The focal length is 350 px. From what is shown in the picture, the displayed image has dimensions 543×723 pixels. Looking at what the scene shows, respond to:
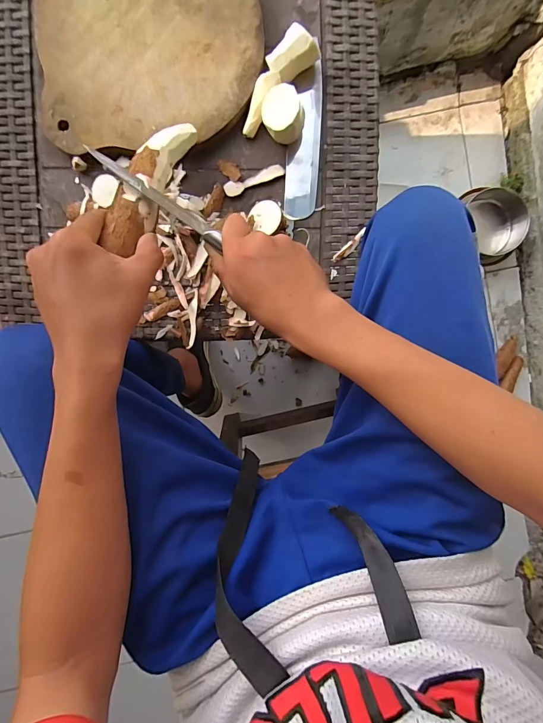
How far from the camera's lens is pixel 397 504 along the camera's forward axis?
1.036 ft

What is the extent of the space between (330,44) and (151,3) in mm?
195

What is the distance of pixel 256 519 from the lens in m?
0.332

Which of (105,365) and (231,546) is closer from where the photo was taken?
(105,365)

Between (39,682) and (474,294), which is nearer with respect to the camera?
(39,682)

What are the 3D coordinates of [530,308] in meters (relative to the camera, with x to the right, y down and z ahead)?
(0.633, -0.130, 0.854)

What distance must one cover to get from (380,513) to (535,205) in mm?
855

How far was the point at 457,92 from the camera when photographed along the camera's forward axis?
81.2 cm

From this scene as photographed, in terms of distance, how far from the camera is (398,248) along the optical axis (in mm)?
318

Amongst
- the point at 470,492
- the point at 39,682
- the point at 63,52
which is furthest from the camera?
the point at 63,52

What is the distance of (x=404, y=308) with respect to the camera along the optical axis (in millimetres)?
318

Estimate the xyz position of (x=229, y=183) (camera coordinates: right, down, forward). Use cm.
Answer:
(-4.8, -20.3, 39.8)

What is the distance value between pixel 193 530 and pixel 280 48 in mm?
492

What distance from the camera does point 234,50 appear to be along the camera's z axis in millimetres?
375

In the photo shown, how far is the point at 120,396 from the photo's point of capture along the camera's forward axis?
32.5 centimetres

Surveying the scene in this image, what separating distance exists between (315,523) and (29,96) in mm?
547

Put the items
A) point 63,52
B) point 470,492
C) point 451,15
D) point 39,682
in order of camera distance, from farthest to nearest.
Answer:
point 451,15 → point 63,52 → point 470,492 → point 39,682

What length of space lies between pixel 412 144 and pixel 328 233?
61.4 cm

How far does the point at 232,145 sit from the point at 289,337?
259 mm

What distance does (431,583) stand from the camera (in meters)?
0.291

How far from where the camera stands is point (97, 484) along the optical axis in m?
0.254

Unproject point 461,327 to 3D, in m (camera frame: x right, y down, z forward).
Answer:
(0.162, -0.029, 0.299)
